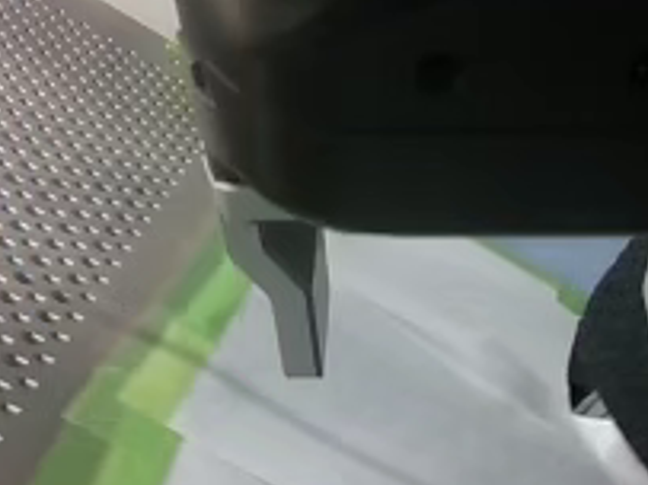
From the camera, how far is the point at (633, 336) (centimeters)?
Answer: roughly 74.6 centimeters
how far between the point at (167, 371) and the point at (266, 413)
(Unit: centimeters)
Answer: roughly 5.8 centimeters
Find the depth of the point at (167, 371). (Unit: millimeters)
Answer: roughly 506 millimeters
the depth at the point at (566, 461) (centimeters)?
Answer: roughly 67.0 centimeters
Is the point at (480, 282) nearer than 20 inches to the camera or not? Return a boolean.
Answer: false
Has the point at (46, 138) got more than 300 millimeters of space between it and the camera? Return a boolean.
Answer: true
